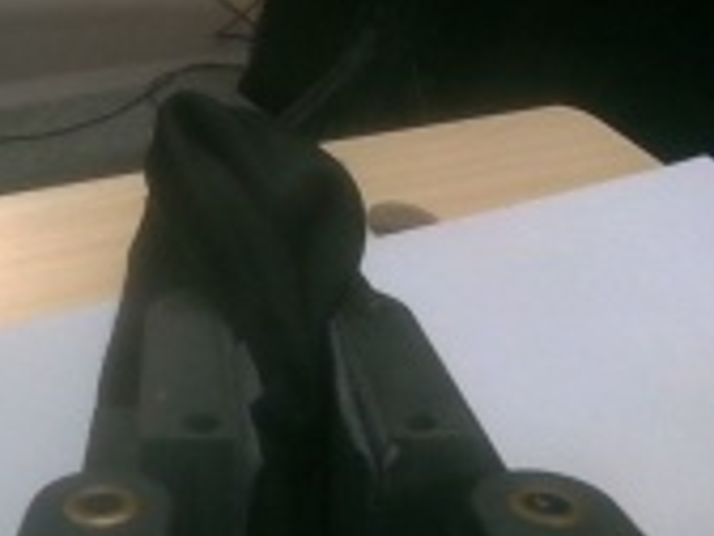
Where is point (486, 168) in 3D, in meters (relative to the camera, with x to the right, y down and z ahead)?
(0.075, -0.061, 0.592)

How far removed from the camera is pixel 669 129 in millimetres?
1236

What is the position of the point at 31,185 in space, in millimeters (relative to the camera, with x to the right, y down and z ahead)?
(-544, -140, 1484)

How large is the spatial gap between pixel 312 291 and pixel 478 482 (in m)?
0.031

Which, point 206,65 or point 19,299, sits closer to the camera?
point 19,299

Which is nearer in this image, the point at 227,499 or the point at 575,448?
the point at 227,499

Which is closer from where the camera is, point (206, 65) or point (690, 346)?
point (690, 346)

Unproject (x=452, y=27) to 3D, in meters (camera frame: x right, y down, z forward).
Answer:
(0.144, -0.384, 1.548)

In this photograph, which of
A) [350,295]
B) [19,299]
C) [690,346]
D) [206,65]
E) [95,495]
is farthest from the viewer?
[206,65]

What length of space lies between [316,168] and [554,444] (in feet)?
0.971

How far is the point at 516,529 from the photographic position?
0.068m

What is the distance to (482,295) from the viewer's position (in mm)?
451

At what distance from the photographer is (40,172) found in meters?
1.518

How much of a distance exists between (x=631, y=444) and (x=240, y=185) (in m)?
0.331

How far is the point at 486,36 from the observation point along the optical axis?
4.905ft

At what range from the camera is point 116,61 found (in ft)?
6.138

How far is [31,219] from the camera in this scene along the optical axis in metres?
0.416

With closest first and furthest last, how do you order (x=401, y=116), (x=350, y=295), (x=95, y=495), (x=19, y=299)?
1. (x=95, y=495)
2. (x=350, y=295)
3. (x=19, y=299)
4. (x=401, y=116)

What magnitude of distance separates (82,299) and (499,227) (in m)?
0.225

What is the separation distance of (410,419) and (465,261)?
1.280 feet

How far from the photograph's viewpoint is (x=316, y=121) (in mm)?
1608

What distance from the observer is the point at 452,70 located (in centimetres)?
157.0

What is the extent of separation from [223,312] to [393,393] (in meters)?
0.021
